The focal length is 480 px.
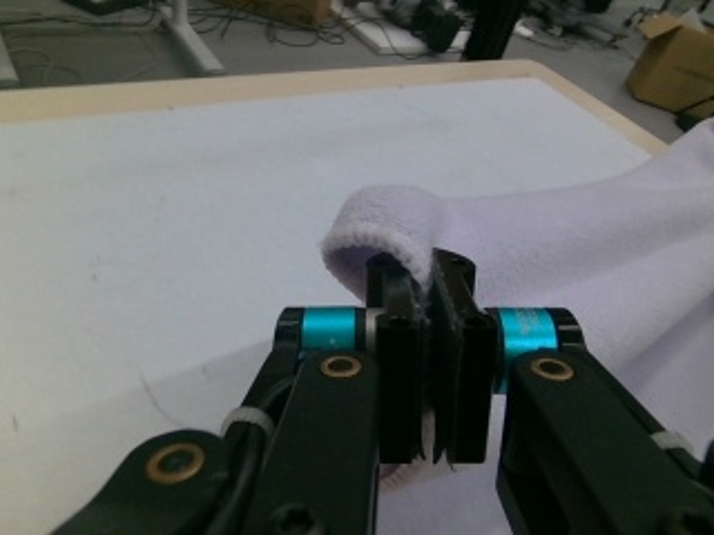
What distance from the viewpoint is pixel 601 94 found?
235.1 centimetres

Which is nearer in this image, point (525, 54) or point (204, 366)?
point (204, 366)

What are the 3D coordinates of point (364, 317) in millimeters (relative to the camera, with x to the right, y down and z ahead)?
(1, 9, 85)

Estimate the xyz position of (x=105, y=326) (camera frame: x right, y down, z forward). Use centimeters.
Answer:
(-10.5, 2.5, 20.3)

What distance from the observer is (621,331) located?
0.156m

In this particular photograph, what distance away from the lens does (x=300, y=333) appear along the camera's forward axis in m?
0.083

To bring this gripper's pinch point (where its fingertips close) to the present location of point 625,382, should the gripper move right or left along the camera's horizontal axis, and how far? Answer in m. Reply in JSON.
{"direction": "right", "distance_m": 0.125}

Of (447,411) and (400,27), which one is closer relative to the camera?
(447,411)

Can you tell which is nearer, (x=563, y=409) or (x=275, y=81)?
(x=563, y=409)

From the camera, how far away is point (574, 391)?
65 millimetres

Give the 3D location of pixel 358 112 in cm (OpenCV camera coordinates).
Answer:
(0.1, -12.2, 38.0)

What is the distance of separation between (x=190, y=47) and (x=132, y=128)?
1.527m

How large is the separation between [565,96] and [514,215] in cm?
41.8

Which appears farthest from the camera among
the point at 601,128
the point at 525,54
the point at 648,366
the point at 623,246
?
the point at 525,54

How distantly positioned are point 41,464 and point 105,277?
0.085 metres

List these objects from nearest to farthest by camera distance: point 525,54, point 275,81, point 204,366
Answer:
point 204,366
point 275,81
point 525,54

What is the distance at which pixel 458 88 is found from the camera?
1.509ft

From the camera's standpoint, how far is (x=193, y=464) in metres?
0.054

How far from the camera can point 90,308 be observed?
20.8cm

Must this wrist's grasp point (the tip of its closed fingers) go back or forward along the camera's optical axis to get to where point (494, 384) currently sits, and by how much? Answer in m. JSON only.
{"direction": "back", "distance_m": 0.034}

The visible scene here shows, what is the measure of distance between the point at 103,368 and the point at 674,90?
2.880 metres

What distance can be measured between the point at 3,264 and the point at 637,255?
26.4cm

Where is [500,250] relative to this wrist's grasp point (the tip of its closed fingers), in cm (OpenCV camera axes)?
(3.5, -1.2, 4.7)

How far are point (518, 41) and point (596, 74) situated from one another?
461 millimetres

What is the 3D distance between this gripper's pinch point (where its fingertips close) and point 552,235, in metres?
0.081

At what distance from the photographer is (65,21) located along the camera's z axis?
169.6 centimetres

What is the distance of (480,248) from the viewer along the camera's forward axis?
0.157 metres
